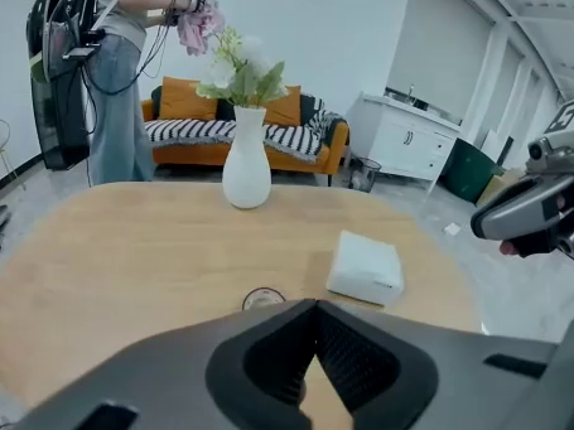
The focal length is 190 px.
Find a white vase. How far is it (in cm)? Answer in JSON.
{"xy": [246, 170], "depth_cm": 34.3}
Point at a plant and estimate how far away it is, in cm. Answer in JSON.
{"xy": [241, 76], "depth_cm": 24.3}
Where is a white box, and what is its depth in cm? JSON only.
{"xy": [367, 269], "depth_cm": 25.1}
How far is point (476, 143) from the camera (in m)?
2.695
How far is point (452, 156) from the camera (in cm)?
216.4
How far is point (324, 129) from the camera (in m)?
1.342
